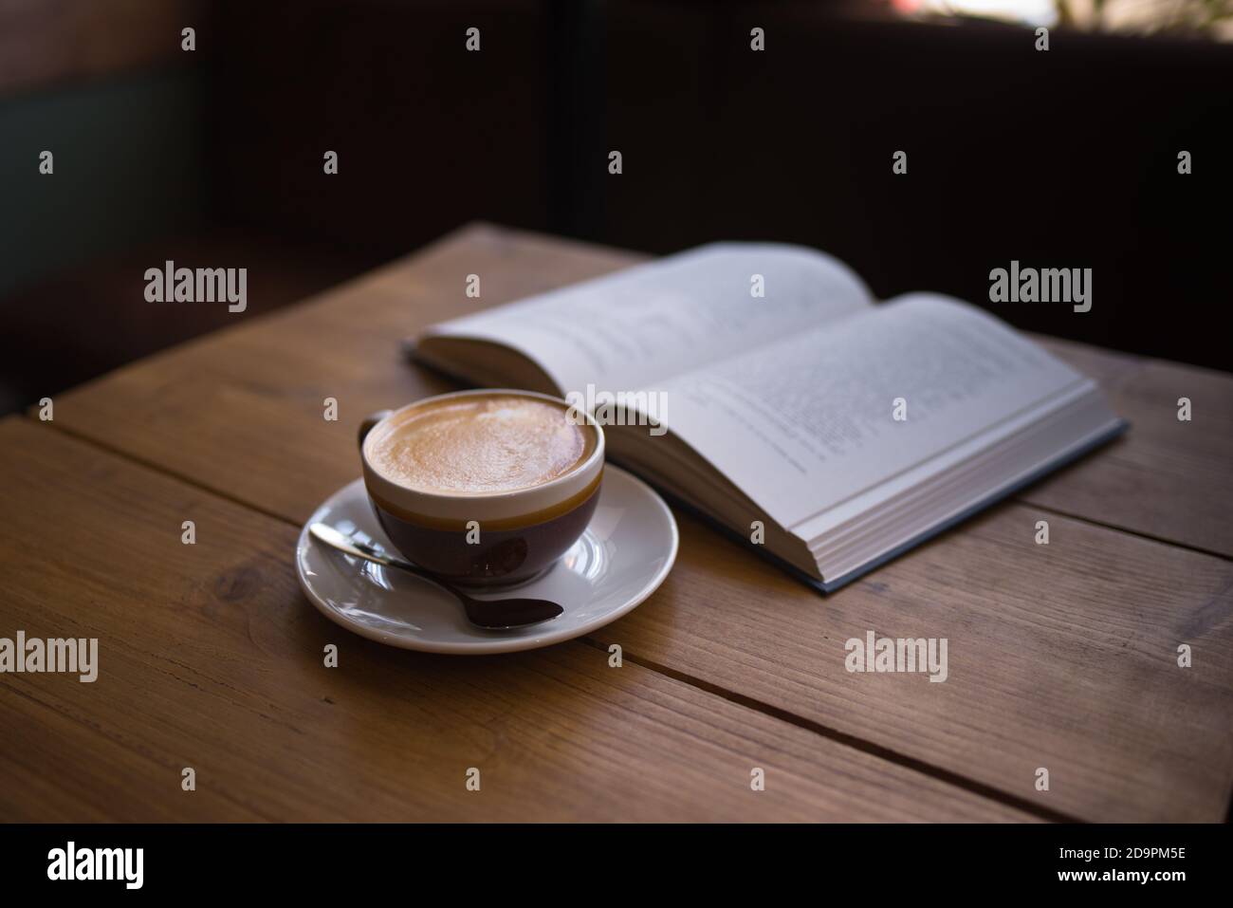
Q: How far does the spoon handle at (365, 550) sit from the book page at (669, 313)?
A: Roughly 0.253 metres.
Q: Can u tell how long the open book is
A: Roughly 0.327 metres.
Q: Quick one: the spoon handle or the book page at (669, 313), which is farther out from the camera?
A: The book page.
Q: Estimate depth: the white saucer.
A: Roughly 0.625 metres.
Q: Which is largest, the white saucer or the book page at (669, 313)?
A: The book page.
